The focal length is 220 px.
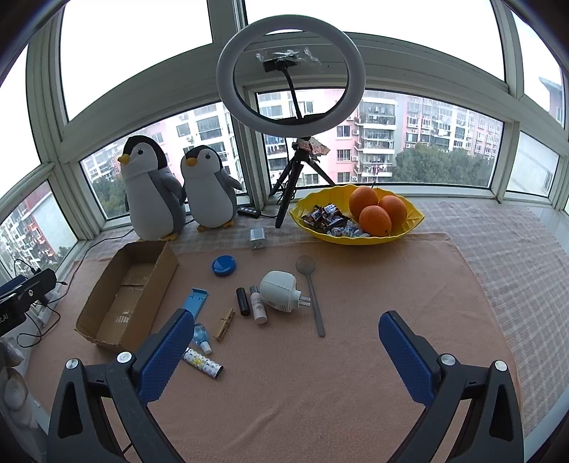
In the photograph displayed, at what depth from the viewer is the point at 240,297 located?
0.366 meters

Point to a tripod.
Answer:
(290, 75)

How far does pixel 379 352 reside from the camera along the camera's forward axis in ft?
0.898

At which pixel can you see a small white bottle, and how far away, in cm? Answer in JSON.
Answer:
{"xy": [258, 305], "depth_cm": 34.3}

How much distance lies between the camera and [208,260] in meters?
0.465

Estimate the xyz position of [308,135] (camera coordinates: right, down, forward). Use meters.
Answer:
(0.045, -0.222, 0.396)

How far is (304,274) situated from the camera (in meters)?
0.405

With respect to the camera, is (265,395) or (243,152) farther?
(243,152)

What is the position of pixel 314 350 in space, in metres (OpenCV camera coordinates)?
(0.042, 0.150, 0.293)

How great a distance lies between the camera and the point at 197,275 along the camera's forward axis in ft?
1.424

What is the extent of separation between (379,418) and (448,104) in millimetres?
777

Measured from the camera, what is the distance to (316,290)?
0.374 meters

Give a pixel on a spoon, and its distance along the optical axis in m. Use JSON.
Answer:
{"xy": [313, 296], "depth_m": 0.365}

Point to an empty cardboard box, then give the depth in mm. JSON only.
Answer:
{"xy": [124, 296], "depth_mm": 397}

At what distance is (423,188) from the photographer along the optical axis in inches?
23.25

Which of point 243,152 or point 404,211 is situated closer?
point 404,211

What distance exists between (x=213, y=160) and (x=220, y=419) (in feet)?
1.637

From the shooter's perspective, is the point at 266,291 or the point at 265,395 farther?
the point at 266,291

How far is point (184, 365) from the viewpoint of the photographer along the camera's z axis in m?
0.285

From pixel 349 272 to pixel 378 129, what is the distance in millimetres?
415

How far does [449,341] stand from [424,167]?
0.542m
